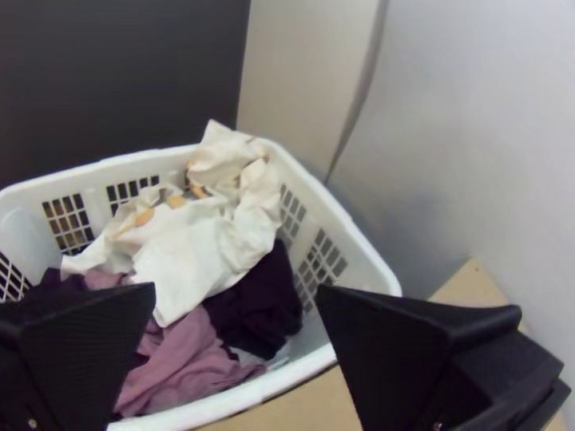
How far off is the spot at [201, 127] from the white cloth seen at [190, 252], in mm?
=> around 813 millimetres
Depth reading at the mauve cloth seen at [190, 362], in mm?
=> around 266 millimetres
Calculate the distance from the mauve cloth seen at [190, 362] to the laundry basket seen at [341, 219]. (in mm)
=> around 283 millimetres
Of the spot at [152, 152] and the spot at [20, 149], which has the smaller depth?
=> the spot at [152, 152]
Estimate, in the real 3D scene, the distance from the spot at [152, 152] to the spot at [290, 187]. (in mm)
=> around 248 millimetres
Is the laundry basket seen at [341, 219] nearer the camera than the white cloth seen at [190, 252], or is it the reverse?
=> the white cloth
